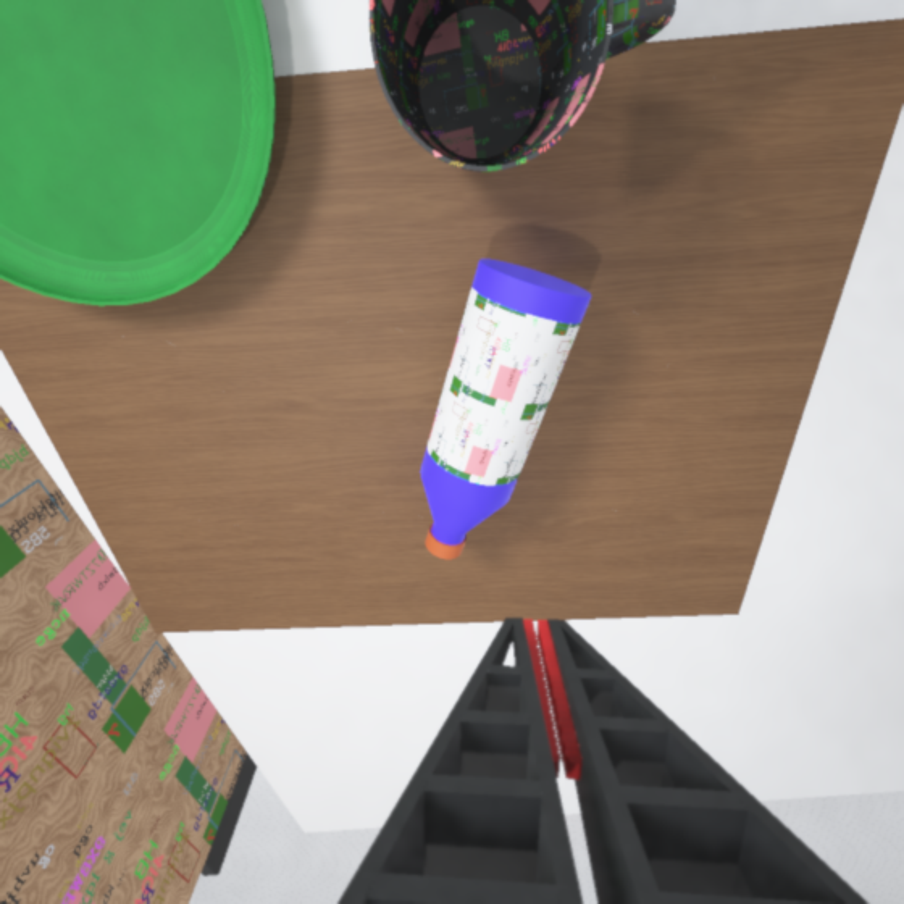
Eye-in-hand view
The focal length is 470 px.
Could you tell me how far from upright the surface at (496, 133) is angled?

~90°

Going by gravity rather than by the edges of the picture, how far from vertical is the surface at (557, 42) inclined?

~6°

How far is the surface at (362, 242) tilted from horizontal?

~0°

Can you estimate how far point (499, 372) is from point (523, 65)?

~0.161 m

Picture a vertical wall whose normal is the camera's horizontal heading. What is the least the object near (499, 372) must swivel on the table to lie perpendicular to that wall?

~13°

